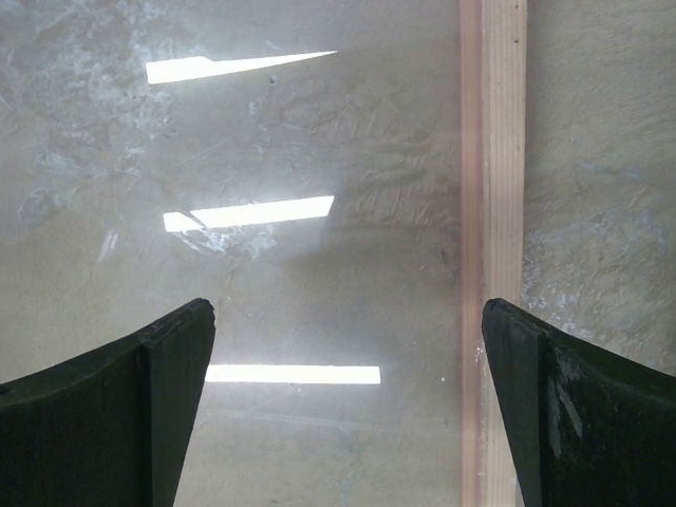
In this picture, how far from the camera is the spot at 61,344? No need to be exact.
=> Roughly 0.22 m
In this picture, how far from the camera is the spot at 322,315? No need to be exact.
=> Roughly 0.20 m
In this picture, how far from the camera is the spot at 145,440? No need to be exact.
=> Roughly 0.10 m
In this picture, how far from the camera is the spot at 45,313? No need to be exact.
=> Roughly 0.22 m
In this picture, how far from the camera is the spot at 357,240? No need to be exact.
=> Roughly 0.19 m
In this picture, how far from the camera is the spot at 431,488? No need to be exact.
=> Roughly 0.21 m
